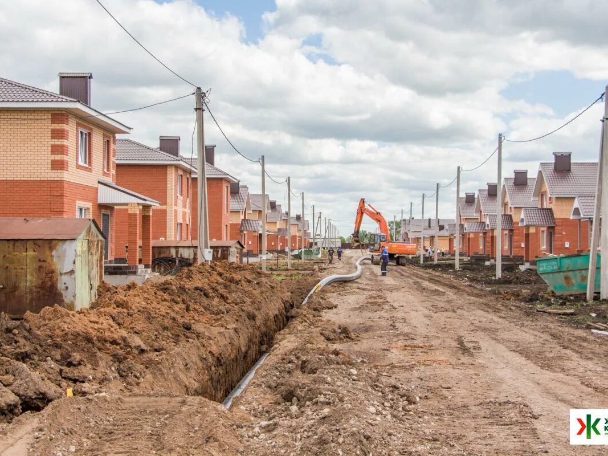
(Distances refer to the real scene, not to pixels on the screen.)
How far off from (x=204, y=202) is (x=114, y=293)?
5862 millimetres

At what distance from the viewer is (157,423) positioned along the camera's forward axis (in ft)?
19.1

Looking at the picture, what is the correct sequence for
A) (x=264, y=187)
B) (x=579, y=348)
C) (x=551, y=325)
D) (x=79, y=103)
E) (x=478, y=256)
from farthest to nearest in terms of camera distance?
(x=478, y=256), (x=264, y=187), (x=79, y=103), (x=551, y=325), (x=579, y=348)

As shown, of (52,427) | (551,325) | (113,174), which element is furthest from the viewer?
(113,174)

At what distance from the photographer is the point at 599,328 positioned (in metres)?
13.5

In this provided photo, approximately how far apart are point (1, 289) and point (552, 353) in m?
10.1

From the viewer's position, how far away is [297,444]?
559 cm

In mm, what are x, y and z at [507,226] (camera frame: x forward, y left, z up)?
(49524, -15335, 105)

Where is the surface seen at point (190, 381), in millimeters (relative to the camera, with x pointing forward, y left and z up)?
(8916, 1538, -2073)

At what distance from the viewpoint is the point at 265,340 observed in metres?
14.6

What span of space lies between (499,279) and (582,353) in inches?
753

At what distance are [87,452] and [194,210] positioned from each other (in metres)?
38.3

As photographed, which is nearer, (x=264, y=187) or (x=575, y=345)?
(x=575, y=345)

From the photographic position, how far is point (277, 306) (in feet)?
56.3

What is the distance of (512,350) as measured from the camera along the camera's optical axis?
11010mm

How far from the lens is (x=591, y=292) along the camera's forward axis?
1790cm

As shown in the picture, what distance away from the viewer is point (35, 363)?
23.6ft

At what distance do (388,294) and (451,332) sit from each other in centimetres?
918

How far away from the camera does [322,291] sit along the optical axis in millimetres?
23072

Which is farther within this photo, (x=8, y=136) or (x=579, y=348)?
(x=8, y=136)

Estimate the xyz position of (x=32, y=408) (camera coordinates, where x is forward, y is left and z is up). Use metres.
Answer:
(6.33, 2.59, -1.72)

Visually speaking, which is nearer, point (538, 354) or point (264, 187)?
point (538, 354)

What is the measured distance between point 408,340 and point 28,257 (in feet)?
24.3
